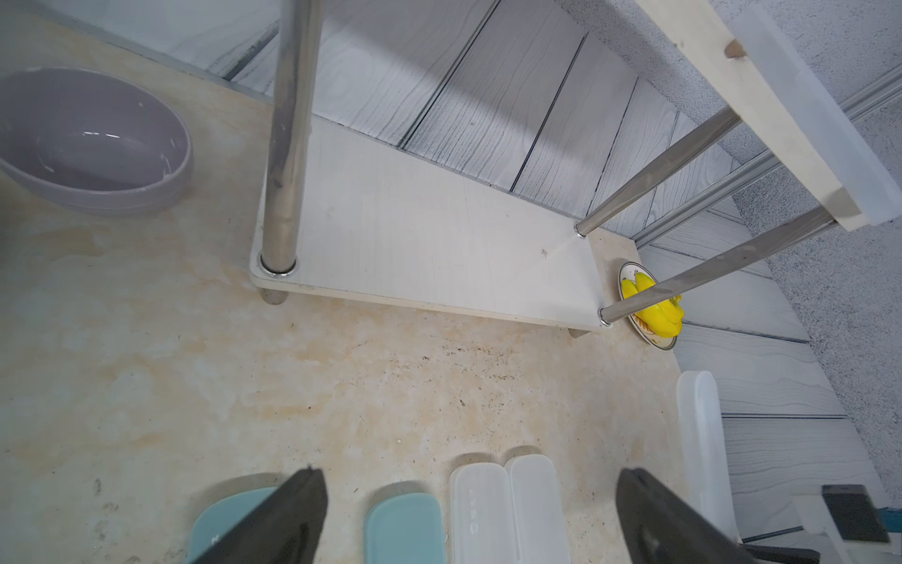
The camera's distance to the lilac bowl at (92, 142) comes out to 27.0 centimetres.
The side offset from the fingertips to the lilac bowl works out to 31.6 centimetres to the left.
